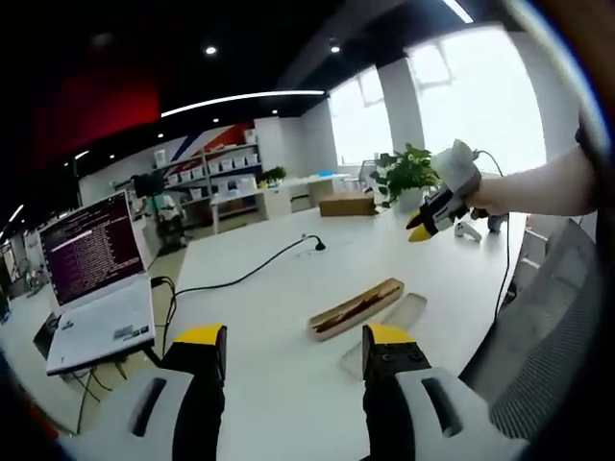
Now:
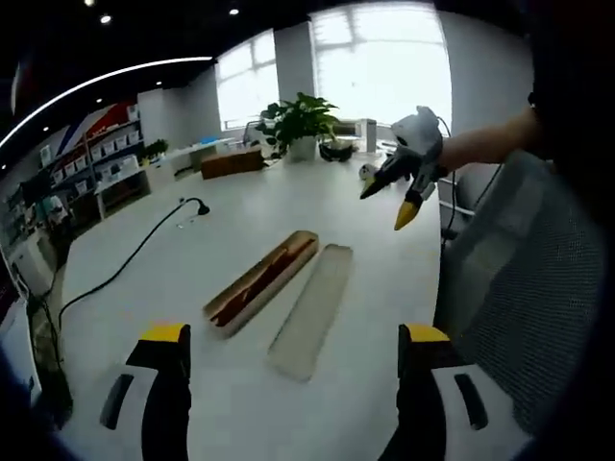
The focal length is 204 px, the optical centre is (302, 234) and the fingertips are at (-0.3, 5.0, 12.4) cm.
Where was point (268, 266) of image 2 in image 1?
[362, 301]
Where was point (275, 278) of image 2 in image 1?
[363, 310]
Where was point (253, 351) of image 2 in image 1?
[333, 355]
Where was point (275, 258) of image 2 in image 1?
[369, 296]
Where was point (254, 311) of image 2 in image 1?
[343, 329]
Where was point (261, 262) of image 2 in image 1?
[359, 297]
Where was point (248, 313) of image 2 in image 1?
[339, 329]
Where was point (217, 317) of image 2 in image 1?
[317, 327]
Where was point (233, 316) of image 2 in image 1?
[327, 328]
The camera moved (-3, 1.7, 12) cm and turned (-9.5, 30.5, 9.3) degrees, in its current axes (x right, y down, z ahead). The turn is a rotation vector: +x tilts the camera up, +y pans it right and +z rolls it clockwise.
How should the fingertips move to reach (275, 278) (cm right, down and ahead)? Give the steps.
Same point in image 1: (363, 310)
Lens distortion: too large to triangulate
Depth ≈ 29.4 cm
Right of the camera ≈ -3.9 cm
Down from the camera ≈ 6.5 cm
From the fingertips = (right, down, depth) - fingertips = (-3.9, 6.5, 29.4) - (-0.3, 5.0, 12.4) = (-3.6, 1.5, 17.0) cm
Would the fingertips close on that exact spot? no
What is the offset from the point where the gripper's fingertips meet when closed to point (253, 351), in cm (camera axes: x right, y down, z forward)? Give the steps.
Same point in image 1: (333, 355)
Lens distortion: noticeable, but triangulation still works here
With the camera's turn undone = (333, 355) rotated by (9.5, -30.5, -9.3) degrees = (239, 319)
Parallax in y = 319 - 351 = -32 px
Pixels from centre = 319 - 234 = 85 px
Depth = (focal length × move down - pixels from centre × move ahead) / parallax = (204 × 1.7 - 85 × 12) / (-32) = (346.8 - 1020) / (-32) = -673.2 / (-32) = 21.0 cm
Right of the camera ≈ -5.8 cm
Down from the camera ≈ 14.1 cm
From the fingertips = (right, down, depth) - fingertips = (-5.8, 14.1, 21.0) - (-0.3, 5.0, 12.4) = (-5.5, 9.1, 8.6) cm
Would the fingertips close on that exact spot? no
